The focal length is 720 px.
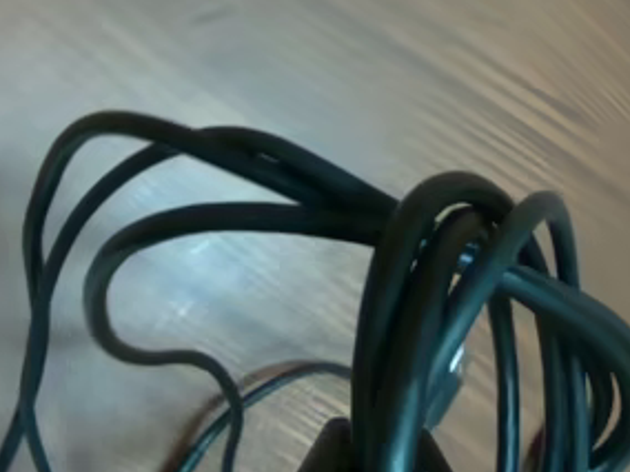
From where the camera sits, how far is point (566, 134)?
0.389m

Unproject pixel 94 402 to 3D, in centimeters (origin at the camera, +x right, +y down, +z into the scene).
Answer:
(-8.3, 6.3, 28.8)

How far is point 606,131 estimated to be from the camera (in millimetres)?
401

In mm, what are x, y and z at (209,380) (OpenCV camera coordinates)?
(-43, 59, 306)

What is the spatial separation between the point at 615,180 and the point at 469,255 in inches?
13.80

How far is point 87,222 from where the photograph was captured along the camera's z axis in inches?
11.29

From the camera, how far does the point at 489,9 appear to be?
1.215ft

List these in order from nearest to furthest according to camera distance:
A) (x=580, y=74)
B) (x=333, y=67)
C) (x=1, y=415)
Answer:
(x=1, y=415), (x=333, y=67), (x=580, y=74)

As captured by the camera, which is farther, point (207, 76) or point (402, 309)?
point (207, 76)

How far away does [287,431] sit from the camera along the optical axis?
31.8 centimetres

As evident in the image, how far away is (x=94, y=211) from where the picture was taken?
0.284 meters

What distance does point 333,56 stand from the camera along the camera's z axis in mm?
332

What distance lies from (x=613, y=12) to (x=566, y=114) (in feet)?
0.250

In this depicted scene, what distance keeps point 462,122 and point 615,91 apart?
11.4 centimetres

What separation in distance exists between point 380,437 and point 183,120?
0.246 meters

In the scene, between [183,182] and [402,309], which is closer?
[402,309]

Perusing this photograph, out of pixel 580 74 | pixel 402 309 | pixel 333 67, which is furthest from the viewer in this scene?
pixel 580 74

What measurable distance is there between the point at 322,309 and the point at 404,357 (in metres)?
0.252

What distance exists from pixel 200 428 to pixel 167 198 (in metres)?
0.095

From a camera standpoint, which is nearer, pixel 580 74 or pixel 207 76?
pixel 207 76

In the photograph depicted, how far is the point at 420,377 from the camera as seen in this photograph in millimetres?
75

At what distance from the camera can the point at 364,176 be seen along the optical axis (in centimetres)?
33.7

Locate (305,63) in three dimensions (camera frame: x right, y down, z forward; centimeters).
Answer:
(-0.4, -7.9, 32.7)
